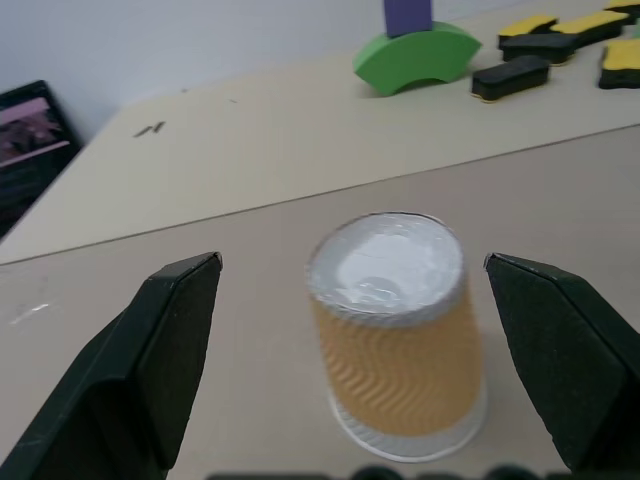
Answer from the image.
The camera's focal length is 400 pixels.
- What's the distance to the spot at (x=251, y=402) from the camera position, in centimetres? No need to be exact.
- about 19 cm
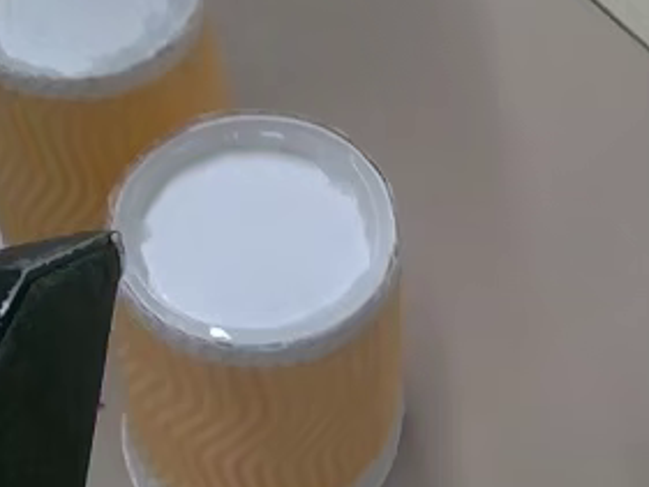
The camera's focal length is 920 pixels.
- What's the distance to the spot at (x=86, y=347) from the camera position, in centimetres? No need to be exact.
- about 9 cm
